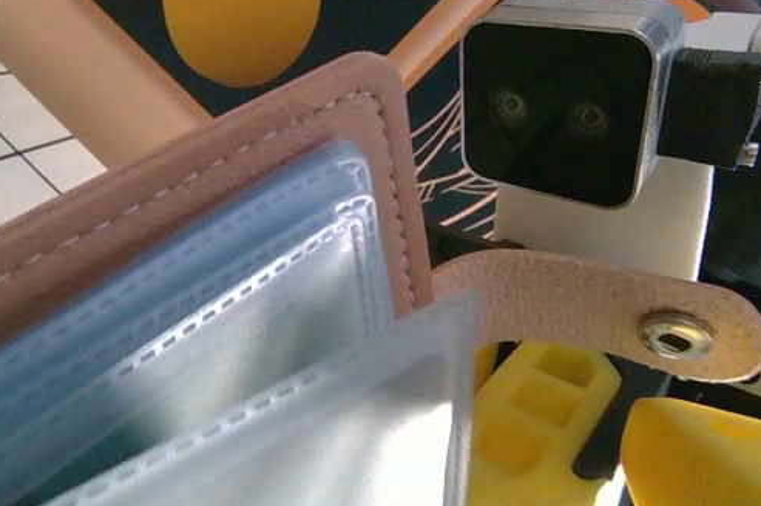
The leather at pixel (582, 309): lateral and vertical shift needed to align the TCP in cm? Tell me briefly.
Correction is 5.0 cm right and 0.3 cm up.

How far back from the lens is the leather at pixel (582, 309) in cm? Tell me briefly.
Its depth is about 11.6 cm.

